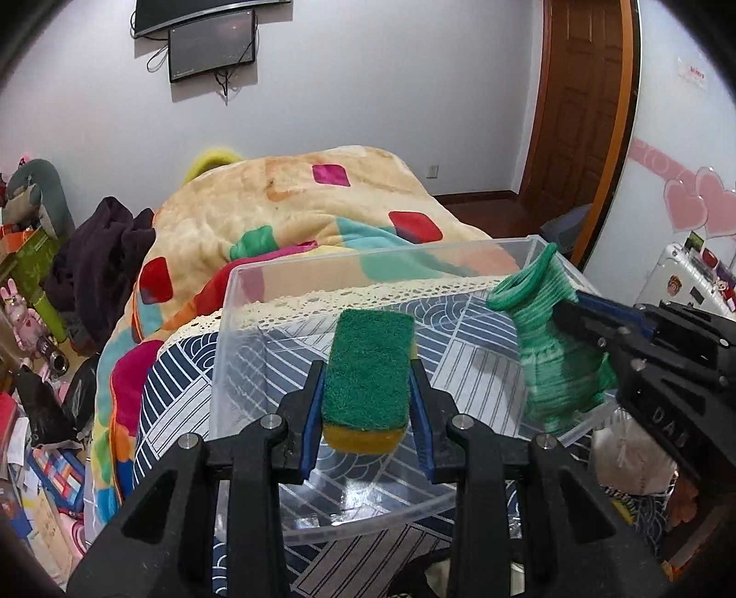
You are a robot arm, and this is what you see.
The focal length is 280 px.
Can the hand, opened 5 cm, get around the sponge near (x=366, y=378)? yes
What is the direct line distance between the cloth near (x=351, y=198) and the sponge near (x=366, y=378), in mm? 501 mm
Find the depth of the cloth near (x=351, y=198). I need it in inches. 21.5 in
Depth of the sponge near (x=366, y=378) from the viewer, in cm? 10.4 cm
